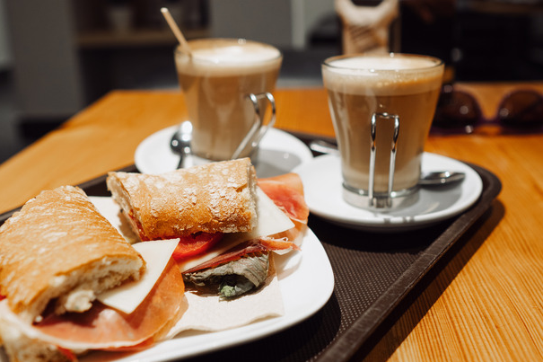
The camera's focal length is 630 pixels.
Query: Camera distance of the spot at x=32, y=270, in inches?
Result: approximately 12.9 inches
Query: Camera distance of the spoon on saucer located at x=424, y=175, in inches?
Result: approximately 20.8 inches
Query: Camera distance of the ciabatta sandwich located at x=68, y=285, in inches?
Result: approximately 12.9 inches
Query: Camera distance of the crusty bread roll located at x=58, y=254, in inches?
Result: approximately 13.1 inches
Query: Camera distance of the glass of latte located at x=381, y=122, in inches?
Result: approximately 18.7 inches
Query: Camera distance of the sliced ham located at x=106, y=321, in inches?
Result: approximately 12.9 inches
